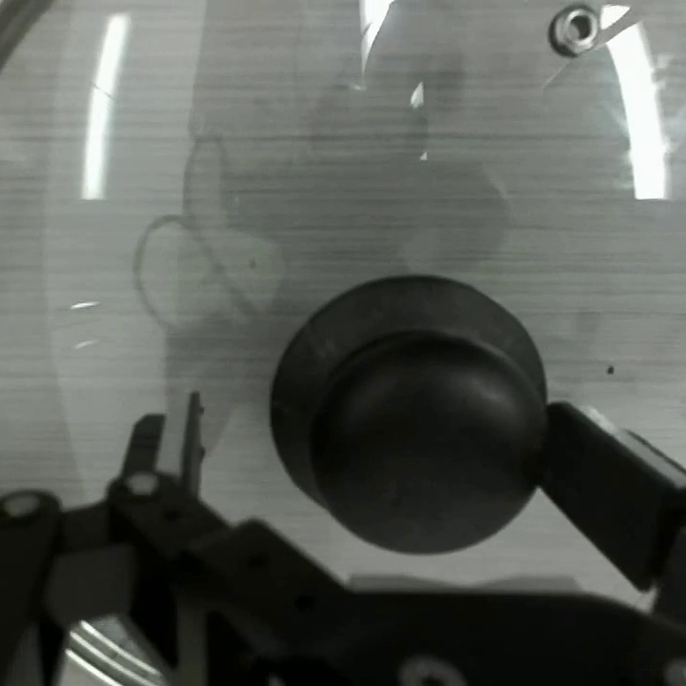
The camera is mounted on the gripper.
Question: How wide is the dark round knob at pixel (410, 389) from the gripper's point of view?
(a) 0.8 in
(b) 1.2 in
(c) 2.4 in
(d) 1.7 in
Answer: c

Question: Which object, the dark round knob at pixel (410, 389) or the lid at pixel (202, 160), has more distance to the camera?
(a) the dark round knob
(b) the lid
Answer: b

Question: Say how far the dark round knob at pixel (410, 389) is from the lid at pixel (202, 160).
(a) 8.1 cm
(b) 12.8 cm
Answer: a

